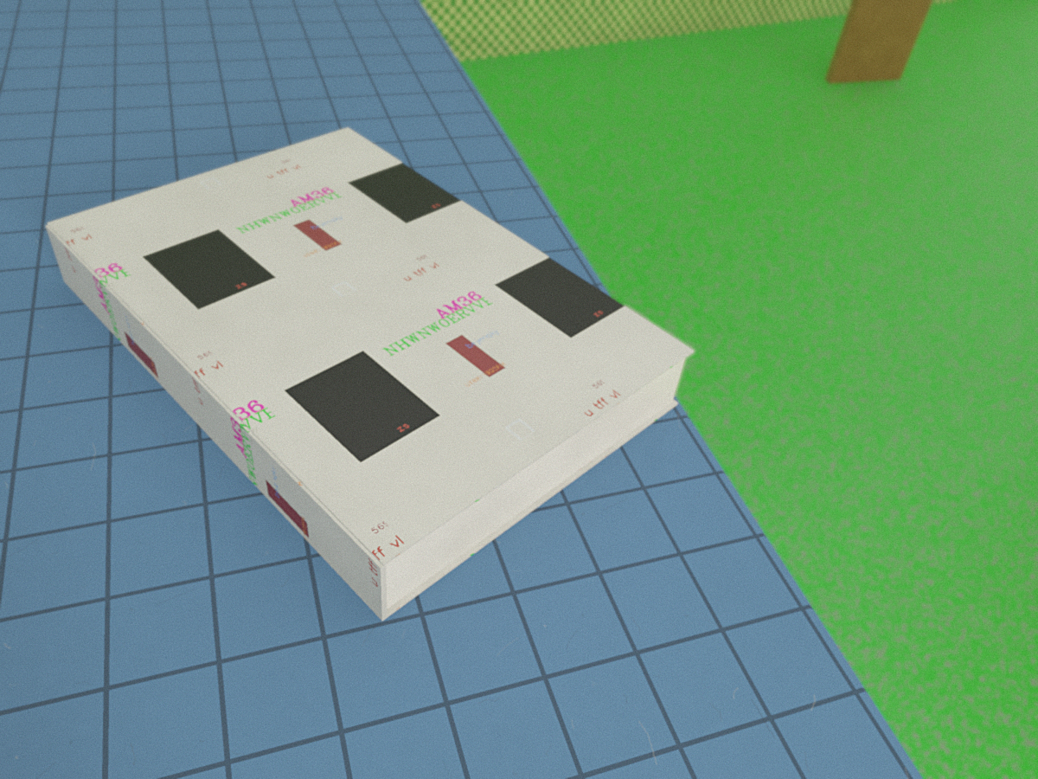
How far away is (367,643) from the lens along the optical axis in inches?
10.58

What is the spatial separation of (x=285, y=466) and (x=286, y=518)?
3.0cm

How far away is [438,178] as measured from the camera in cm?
48.3

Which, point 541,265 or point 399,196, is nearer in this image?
point 541,265

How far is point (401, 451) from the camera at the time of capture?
28.8 centimetres

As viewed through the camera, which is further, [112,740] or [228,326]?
[228,326]

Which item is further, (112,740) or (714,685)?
(714,685)

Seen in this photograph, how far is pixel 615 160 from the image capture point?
2.320m

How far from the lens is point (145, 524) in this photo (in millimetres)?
294

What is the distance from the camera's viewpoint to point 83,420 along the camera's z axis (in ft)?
1.068

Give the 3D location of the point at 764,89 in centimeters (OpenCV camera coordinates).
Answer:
(80.3, -98.1, 277.0)

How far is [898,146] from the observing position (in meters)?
2.552

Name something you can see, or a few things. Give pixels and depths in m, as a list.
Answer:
- book (370, 350): 0.324 m

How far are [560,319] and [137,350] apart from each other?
0.569 feet

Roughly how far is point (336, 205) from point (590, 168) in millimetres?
1966

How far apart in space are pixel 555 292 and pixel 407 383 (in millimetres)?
85

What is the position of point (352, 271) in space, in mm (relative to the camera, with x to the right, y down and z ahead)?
(-71, -50, 360)

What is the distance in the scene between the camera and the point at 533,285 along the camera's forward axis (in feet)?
1.197
